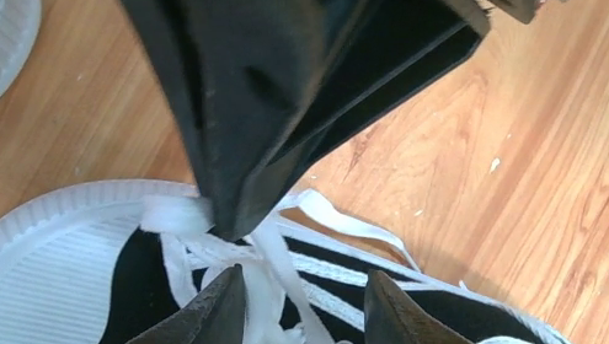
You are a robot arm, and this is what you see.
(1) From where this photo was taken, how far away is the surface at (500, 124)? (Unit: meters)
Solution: 0.258 m
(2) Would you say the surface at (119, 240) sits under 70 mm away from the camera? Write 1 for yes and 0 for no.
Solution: 0
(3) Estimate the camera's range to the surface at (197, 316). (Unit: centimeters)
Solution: 10.3 cm
